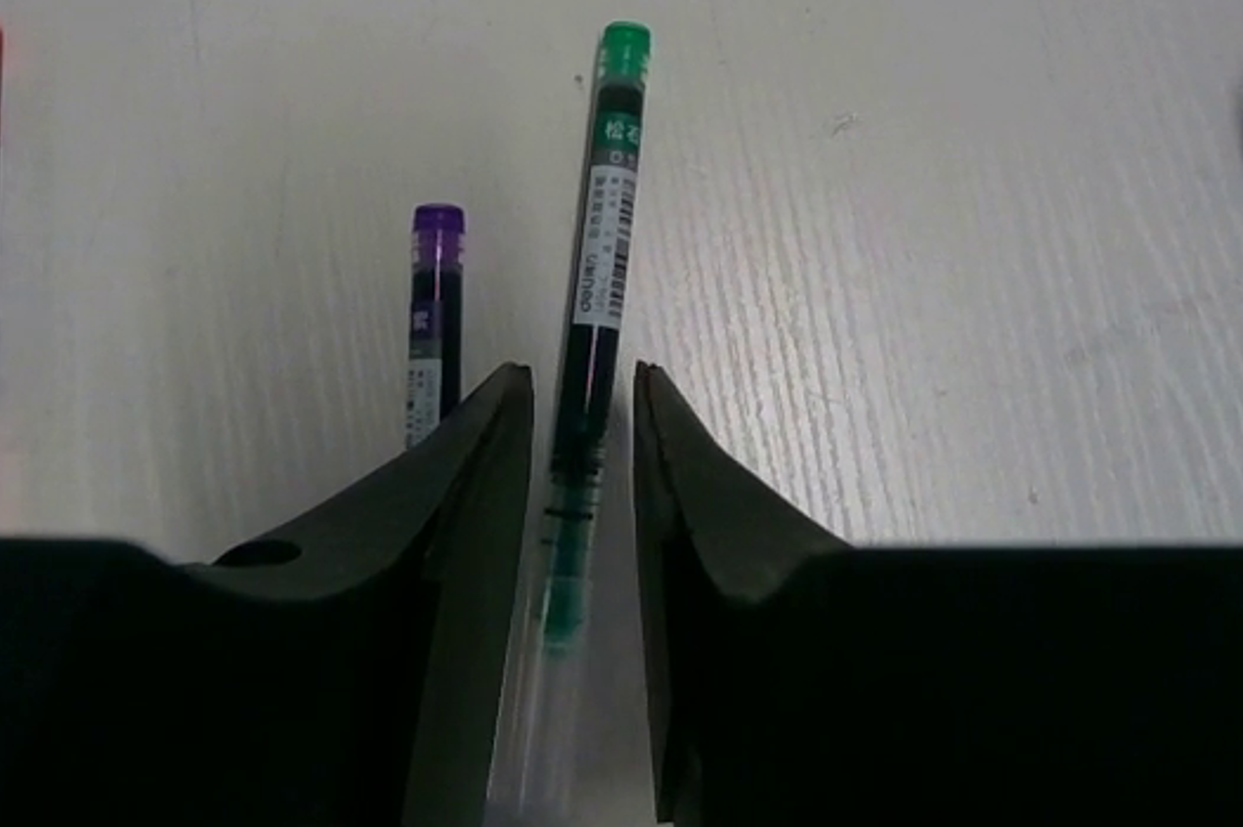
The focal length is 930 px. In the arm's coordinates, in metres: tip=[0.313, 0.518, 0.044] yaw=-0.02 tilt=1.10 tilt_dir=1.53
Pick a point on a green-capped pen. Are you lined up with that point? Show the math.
Green-capped pen: pixel (613, 202)
Going straight down, the gripper lands at: (581, 398)
Offset right in the picture ≈ 0.005 m
Offset up in the picture ≈ 0.036 m
Picture right, in the arm's axes = (cos(yaw), sin(yaw)) = (cos(-0.02), sin(-0.02)) = (1.000, -0.020)
Picture up, in the arm's axes = (-sin(yaw), cos(yaw)) = (0.020, 1.000)
Move = offset right × picture right + offset up × picture up = 0.005 × (1.000, -0.020) + 0.036 × (0.020, 1.000) = (0.006, 0.036) m
New position = tip + move = (0.313, 0.518) + (0.006, 0.036) = (0.319, 0.554) m
Distance to move = √(0.006² + 0.036²) = 0.036 m
Lined up (within 0.02 m)? 0.036 ≥ 0.02, so no
